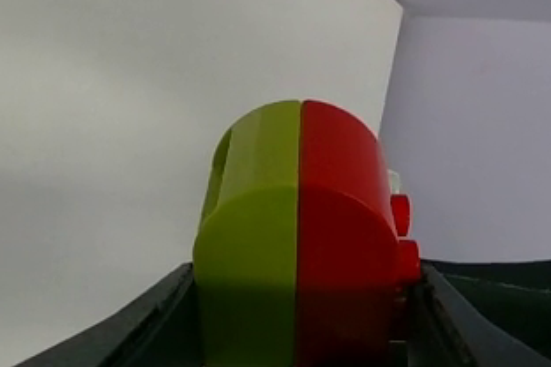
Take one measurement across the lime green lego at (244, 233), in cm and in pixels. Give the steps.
Physical size ≈ 1.7 cm
Edges: (199, 233), (296, 235)
Size in the image = √((296 - 199)² + (235 - 233)²) = 97 px
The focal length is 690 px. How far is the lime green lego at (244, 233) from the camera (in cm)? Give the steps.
Depth = focal length × physical size / size in the image = 690 × 1.7 / 97 = 12.1 cm
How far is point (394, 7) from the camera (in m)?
0.835
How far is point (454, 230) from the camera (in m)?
0.840
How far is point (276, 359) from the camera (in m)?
0.137
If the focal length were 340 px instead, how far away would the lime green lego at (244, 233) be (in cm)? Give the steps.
Depth = focal length × physical size / size in the image = 340 × 1.7 / 97 = 6.0 cm
